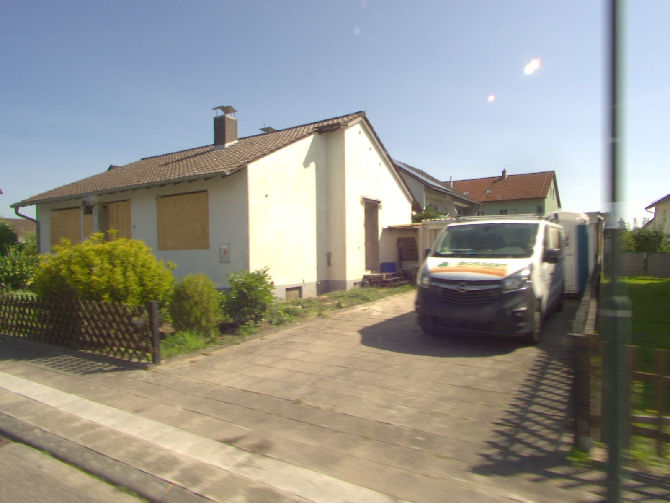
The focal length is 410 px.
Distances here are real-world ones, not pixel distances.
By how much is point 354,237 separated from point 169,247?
592 centimetres

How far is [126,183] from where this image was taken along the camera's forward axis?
13303 millimetres

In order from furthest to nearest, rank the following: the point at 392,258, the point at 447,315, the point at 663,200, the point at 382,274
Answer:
the point at 663,200
the point at 392,258
the point at 382,274
the point at 447,315

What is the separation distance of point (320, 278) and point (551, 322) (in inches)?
298

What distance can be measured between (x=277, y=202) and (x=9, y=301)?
6430 mm

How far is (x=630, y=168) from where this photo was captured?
2318 mm

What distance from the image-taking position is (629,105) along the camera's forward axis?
86.8 inches

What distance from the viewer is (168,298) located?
7287 millimetres

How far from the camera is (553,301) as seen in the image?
7234 millimetres

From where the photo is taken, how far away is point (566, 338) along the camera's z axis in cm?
652

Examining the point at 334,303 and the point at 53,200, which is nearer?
the point at 334,303

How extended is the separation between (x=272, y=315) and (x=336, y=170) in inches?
270

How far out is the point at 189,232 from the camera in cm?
1232

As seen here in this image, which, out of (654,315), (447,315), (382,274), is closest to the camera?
(447,315)

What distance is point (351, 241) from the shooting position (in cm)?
1397

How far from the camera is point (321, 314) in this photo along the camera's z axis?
8.77m

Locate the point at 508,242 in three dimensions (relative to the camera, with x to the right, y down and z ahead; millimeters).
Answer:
(3371, -177, 7894)

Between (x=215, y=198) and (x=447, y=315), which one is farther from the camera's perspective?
(x=215, y=198)

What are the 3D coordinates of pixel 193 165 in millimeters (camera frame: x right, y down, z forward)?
(-4577, -2660, 13485)

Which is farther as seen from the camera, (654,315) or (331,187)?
(331,187)

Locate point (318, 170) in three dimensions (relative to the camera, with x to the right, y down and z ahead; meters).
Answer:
(-0.55, -2.58, 13.70)

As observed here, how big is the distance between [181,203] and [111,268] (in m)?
6.23

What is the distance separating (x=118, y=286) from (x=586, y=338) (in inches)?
297
